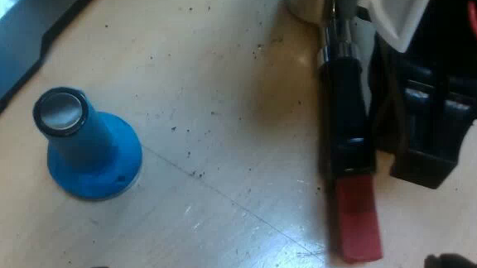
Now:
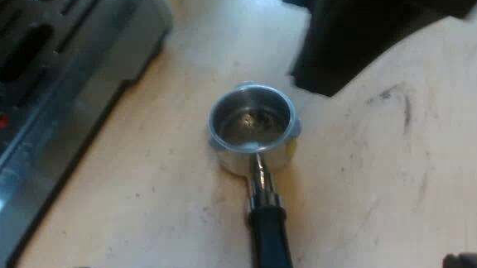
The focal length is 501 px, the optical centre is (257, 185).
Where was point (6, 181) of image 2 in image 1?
out of view
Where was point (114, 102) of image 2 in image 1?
out of view
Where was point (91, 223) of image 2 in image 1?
[136, 25]
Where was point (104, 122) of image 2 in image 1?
out of view
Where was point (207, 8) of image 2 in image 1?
out of view
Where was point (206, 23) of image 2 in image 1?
out of view
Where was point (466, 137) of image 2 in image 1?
out of view
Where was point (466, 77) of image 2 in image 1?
out of view
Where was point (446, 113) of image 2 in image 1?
out of view
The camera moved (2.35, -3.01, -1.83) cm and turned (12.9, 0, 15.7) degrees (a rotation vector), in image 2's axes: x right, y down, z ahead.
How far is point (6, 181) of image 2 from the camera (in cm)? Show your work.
In image 1: out of view, so can't triangulate
Depth by eye ≈ 29.8 cm
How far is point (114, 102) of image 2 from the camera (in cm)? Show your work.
In image 1: out of view, so can't triangulate
Depth by eye ≈ 39.1 cm
